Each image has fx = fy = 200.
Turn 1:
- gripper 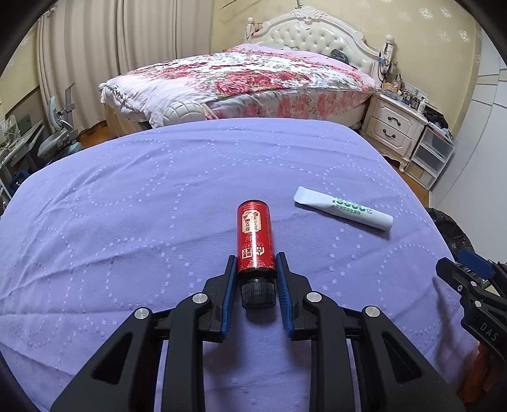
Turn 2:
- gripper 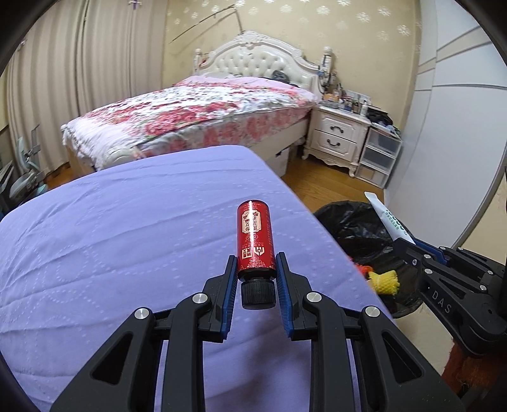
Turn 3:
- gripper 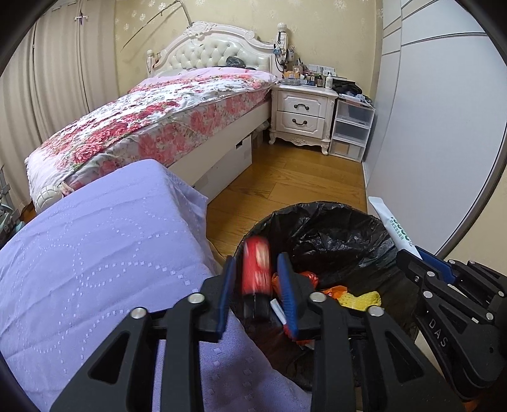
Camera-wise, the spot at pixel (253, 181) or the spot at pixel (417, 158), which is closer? The spot at pixel (417, 158).
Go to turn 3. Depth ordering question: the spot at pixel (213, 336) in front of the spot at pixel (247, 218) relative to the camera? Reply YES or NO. YES.
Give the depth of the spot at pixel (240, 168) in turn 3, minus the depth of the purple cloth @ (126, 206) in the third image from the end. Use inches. 45.8 inches.
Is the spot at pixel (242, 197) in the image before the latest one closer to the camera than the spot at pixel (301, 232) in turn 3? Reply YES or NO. YES.
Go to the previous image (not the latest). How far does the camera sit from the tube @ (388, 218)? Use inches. Approx. 6.7 inches.
